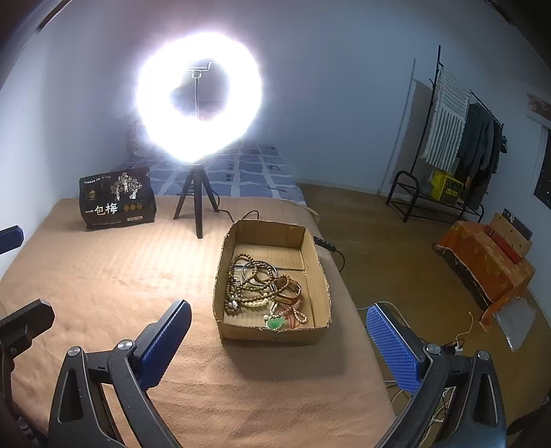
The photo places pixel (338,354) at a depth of 306 millimeters.
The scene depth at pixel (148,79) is 295 millimeters.
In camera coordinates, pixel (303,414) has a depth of 218 millimeters.
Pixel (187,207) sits 611 millimeters from the camera.
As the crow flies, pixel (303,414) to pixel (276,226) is 379 millimeters.
